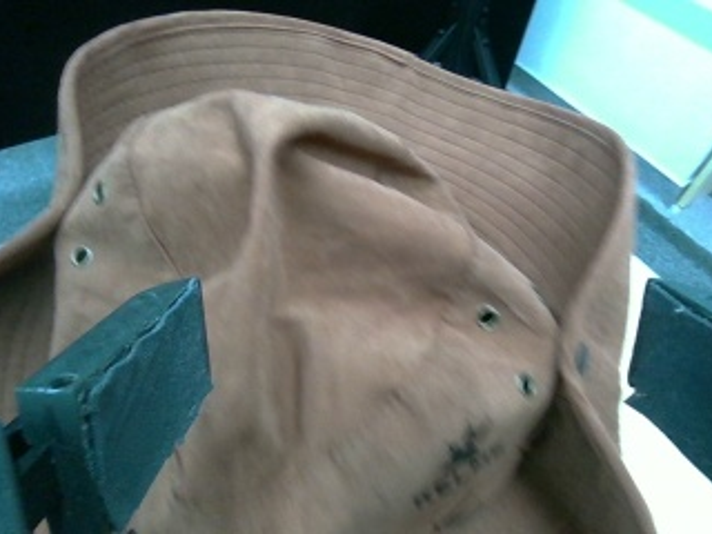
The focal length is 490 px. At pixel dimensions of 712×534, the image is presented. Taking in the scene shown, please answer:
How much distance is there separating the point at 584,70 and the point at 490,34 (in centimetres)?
29.6

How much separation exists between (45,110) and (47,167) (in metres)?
0.19

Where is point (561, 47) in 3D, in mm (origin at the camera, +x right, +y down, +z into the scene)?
(611, -649, 1398)

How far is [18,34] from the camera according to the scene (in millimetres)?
1045

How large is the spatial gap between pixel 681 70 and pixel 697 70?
0.04 metres

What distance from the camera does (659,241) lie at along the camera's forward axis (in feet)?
4.34

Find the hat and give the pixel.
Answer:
[374, 334]

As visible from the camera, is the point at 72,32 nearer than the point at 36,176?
Yes

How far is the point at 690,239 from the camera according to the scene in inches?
52.73

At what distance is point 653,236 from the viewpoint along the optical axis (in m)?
1.33

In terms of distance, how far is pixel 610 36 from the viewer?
4.207 feet

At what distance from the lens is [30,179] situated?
1.31 meters

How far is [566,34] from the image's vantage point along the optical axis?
4.491 feet

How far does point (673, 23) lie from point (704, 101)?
21.0 centimetres

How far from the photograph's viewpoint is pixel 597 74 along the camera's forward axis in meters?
1.35

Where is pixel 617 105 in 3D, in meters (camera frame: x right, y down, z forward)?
(0.754, -0.464, 1.352)
